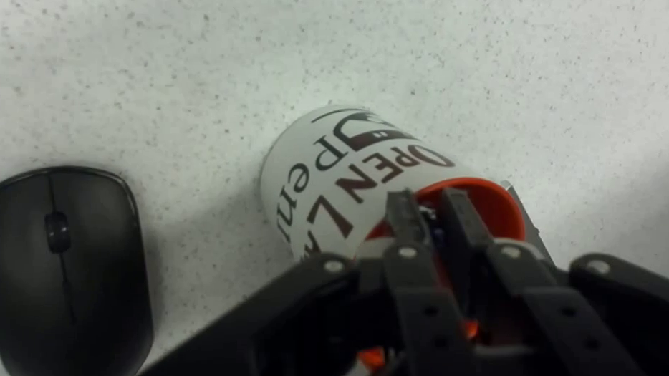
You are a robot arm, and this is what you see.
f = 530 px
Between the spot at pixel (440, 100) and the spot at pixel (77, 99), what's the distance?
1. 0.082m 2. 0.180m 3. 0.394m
2.
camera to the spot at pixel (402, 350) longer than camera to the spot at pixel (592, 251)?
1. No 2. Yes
1.
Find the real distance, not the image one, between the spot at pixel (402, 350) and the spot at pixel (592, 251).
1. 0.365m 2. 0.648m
1.
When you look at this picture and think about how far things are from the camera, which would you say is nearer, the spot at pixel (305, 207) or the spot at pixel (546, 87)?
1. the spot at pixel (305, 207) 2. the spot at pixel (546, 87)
1.
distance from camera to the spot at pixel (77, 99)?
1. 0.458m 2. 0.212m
2.
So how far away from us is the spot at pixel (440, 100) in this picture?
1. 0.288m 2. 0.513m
1.
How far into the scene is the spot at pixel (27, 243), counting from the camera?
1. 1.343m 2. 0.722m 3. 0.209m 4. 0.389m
3.
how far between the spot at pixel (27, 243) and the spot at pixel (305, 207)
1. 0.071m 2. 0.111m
2.
